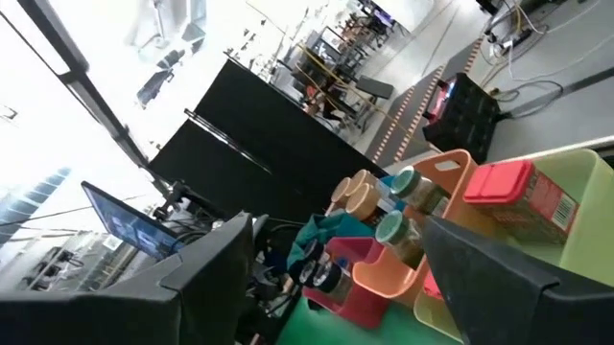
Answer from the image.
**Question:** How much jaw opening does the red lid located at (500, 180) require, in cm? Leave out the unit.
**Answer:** 5.9

